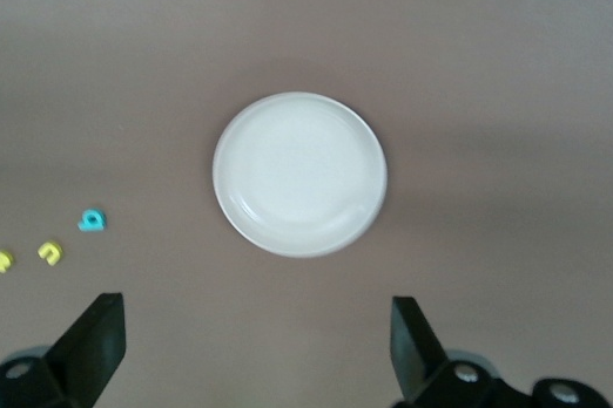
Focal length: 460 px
Prompt: Report fingertip-to-plate seen at (301, 177) range.
Response: 38.4 centimeters.

